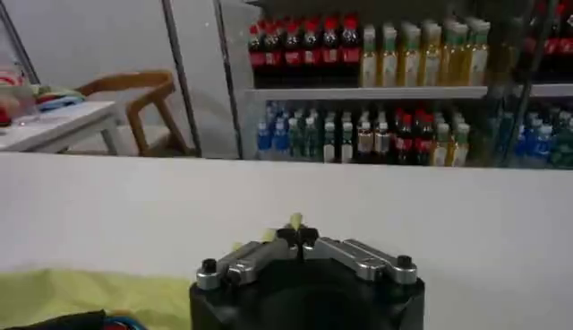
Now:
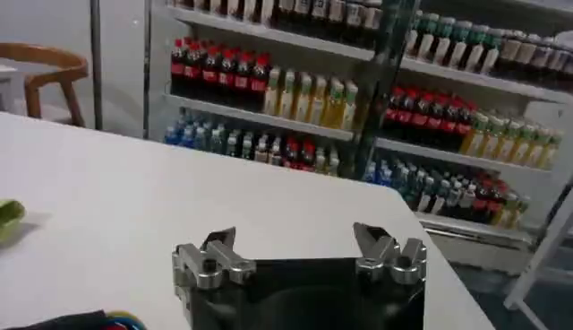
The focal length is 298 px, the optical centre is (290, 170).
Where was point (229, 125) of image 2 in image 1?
[323, 108]
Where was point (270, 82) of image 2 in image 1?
[366, 47]
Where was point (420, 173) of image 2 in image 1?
out of view
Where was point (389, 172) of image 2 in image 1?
[549, 128]
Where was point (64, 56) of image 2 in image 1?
[153, 76]
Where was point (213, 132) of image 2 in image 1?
[307, 120]
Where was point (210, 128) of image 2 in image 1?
[303, 117]
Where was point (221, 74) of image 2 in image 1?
[306, 52]
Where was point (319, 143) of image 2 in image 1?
[434, 107]
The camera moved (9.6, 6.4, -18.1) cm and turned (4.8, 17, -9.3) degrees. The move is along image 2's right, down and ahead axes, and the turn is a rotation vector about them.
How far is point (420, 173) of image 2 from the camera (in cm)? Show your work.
In image 1: out of view, so can't triangulate
Estimated depth ≈ 146.9 cm
